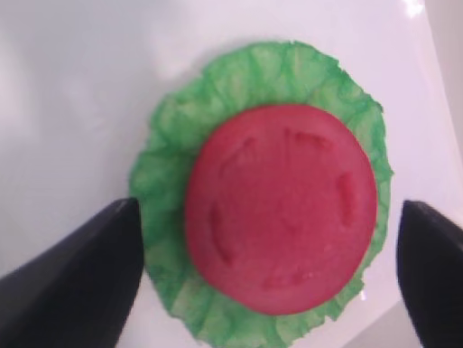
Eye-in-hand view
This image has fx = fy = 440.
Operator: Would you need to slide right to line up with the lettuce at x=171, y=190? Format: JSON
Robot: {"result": false}
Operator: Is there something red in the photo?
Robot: Yes, there is a round red piece that looks like a tomato slice.
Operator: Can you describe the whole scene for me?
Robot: A round red piece that looks like a toy tomato slice sits on top of a ruffled green piece resembling lettuce. They rest on a plain whitish surface. Two dark, blurry shapes, likely the gripper's fingers, come in from the left and right edges.
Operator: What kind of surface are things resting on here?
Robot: A plain, whitish surface
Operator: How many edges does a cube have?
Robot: A cube has twelve edges.
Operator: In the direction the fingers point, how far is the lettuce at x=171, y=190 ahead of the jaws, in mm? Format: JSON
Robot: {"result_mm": 35}
